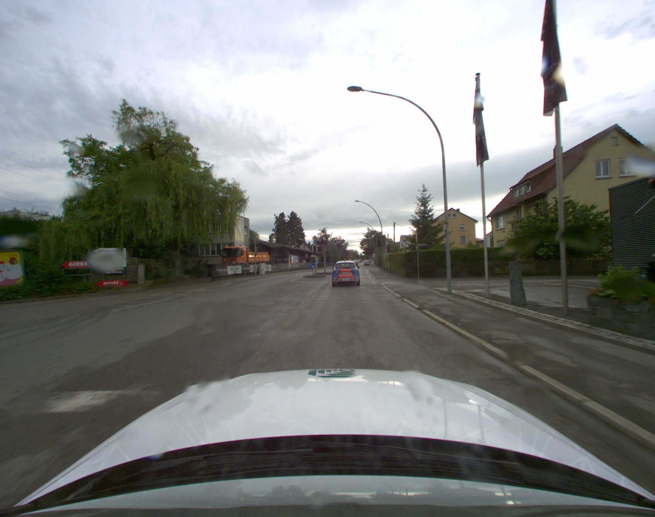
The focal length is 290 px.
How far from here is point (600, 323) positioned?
223 inches

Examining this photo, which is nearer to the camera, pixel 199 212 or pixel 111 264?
pixel 111 264

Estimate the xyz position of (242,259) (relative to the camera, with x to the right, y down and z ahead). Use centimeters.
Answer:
(-978, 15, 3322)

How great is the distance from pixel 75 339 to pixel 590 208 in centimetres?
2670

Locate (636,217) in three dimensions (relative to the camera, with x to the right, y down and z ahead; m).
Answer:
(12.85, -1.66, 11.94)

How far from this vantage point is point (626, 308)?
5.19 metres

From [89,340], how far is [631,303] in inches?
406

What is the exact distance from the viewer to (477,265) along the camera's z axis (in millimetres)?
20664

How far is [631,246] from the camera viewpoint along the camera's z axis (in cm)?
1227

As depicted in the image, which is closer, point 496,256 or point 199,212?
point 496,256

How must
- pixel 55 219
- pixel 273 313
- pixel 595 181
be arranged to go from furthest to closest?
pixel 595 181 > pixel 55 219 > pixel 273 313

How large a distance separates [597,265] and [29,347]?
28.3 meters

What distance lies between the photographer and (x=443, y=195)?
38.7 ft

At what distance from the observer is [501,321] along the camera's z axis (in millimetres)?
6364

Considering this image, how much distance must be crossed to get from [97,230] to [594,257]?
38801mm

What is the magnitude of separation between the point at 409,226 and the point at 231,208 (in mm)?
18237

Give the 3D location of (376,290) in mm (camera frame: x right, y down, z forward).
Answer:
(2402, 1564, 13966)

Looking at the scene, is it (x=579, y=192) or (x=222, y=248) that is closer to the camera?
(x=579, y=192)

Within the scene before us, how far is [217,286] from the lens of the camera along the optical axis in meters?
18.8

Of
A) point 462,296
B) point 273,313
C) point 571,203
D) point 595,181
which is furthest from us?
point 595,181

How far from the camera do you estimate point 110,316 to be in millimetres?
8378

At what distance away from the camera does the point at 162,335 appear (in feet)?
19.8

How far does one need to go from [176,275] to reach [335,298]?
28.1 metres
